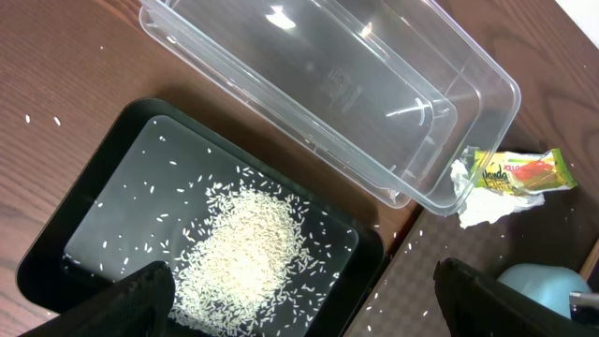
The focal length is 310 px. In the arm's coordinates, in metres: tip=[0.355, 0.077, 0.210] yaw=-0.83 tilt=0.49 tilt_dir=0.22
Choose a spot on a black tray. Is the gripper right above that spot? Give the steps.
Black tray: at (156, 136)
Spot straight below the gripper: (244, 195)
Error right in the picture ≈ -0.080 m
Error up in the picture ≈ 0.056 m
Picture right, in the arm's axes = (cos(yaw), sin(yaw)) = (cos(-0.83), sin(-0.83)) = (0.675, -0.738)
Picture up, in the arm's axes = (-sin(yaw), cos(yaw)) = (0.738, 0.675)
Move = error right × picture right + error up × picture up = -0.080 × (0.675, -0.738) + 0.056 × (0.738, 0.675) = (-0.013, 0.097) m
Target = tip + move = (0.355, 0.077) + (-0.013, 0.097) = (0.342, 0.174) m
Length of the move = √((-0.013)² + 0.097²) = 0.098 m
Lined up (within 0.02 m)? 0.098 ≥ 0.02, so no
